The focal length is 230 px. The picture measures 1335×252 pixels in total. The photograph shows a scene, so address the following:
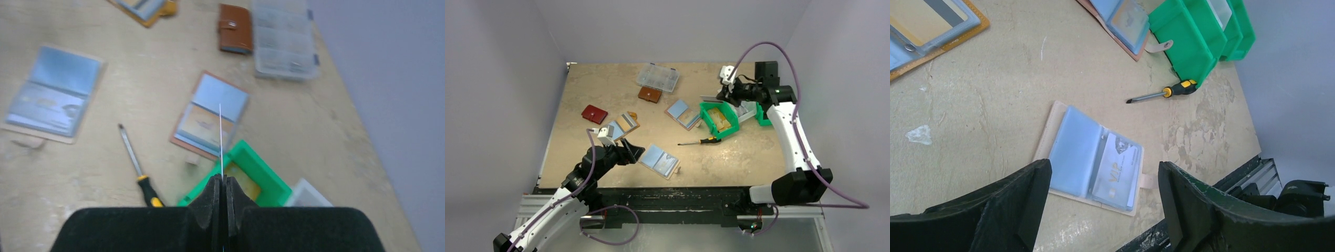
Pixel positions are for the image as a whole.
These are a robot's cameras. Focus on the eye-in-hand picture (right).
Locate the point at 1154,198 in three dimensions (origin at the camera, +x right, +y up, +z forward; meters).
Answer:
(0.060, -0.109, 0.350)

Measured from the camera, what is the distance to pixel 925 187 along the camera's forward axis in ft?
0.602

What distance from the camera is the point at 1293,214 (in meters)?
0.392

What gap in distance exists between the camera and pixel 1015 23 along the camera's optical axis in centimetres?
26.7

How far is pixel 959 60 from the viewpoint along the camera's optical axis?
22.0cm

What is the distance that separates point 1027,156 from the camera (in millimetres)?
241

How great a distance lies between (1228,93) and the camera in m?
0.618

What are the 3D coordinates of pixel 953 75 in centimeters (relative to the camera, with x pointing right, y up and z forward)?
(-15.6, 5.1, 21.4)

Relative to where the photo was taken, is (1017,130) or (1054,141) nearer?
(1017,130)

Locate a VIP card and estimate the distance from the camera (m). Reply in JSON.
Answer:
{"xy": [1116, 166], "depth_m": 0.302}

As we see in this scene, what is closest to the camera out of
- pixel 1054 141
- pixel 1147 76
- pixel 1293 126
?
pixel 1054 141

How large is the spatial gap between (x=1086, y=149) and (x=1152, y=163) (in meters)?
0.132

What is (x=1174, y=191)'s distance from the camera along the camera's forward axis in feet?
0.366

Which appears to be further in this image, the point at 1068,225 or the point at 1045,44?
the point at 1045,44

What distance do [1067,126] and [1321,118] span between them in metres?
0.702

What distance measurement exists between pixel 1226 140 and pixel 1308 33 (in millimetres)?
370

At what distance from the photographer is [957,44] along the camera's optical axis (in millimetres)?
220

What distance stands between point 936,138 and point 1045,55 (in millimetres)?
150
